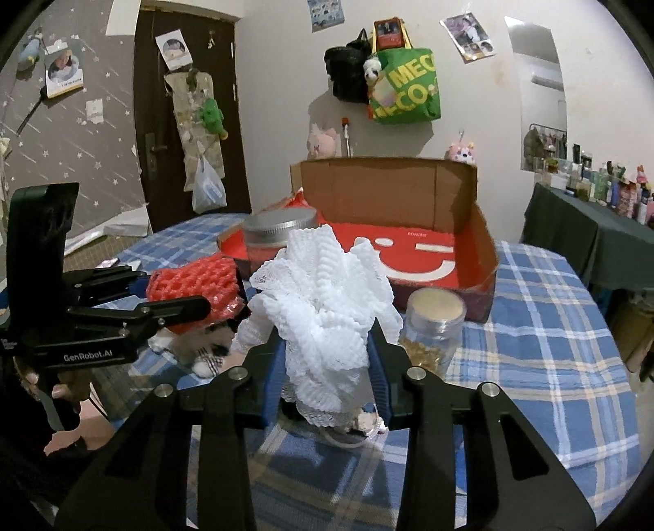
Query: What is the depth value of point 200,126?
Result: 120.6 cm.
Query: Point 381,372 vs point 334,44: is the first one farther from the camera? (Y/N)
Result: N.
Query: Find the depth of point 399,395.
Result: 6.7 cm.
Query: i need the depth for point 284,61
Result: 119.3 cm.
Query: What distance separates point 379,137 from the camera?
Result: 120.7 cm.
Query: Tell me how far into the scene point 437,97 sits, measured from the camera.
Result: 85.8 cm.
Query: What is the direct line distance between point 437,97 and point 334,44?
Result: 69.1 cm.
